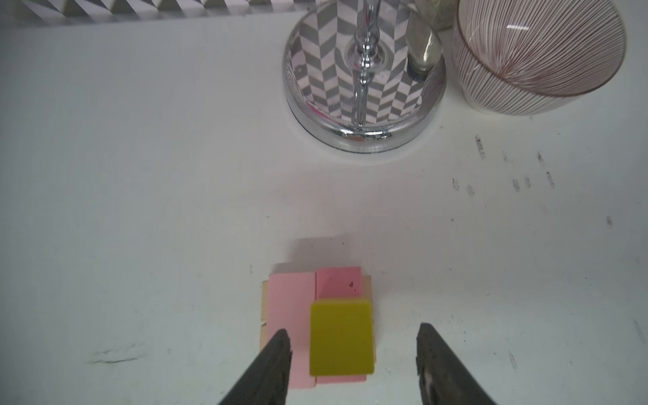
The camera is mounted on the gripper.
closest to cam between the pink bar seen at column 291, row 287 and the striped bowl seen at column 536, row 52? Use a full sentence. Checking the pink bar seen at column 291, row 287 against the striped bowl seen at column 536, row 52, the one with less depth is the pink bar.
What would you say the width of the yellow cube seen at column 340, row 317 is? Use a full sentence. The estimated width of the yellow cube seen at column 340, row 317 is 2.9 cm.
